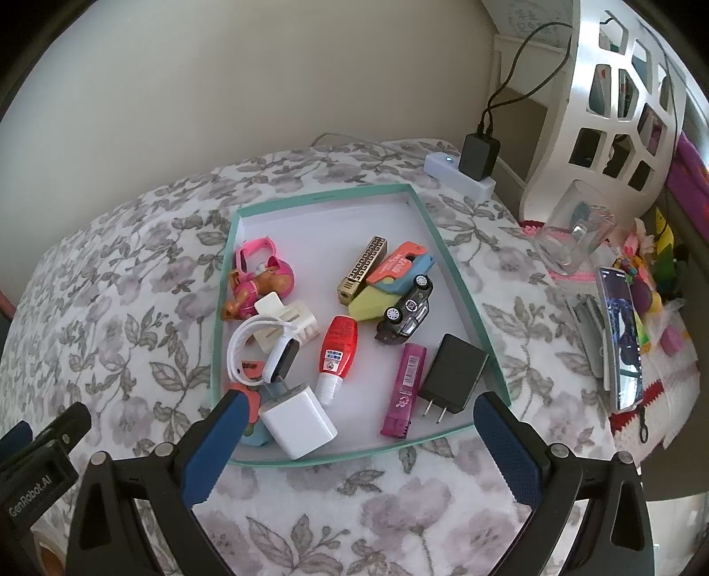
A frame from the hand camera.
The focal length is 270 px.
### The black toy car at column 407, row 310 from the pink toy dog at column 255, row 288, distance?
about 13.5 cm

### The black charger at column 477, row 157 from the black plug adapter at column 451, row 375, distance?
about 30.3 cm

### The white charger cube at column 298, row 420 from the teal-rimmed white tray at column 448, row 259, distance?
about 20.1 cm

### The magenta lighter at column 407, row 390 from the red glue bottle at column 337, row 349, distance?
about 6.3 cm

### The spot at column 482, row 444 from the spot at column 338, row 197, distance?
about 31.4 cm

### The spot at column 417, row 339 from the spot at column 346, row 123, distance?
about 46.1 cm

